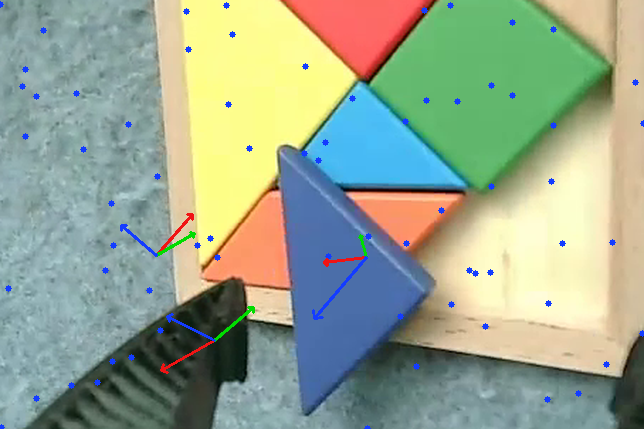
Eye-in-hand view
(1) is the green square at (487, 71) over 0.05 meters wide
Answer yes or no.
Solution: No.
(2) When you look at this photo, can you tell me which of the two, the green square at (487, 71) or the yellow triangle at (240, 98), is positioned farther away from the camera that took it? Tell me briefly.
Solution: the yellow triangle
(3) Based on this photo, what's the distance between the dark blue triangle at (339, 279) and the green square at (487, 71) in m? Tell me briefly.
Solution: About 0.055 meters.
